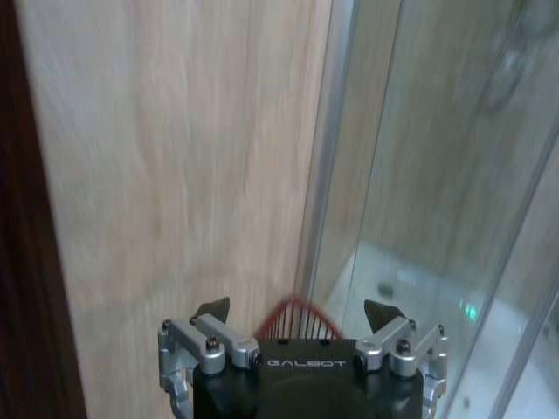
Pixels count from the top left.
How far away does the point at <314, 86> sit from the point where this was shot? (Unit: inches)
21 inches

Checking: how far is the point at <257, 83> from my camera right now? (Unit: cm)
38 centimetres

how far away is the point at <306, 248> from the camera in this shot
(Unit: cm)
66 centimetres

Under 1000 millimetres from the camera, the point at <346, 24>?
yes

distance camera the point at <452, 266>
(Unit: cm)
55 centimetres

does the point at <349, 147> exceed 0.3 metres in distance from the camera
yes

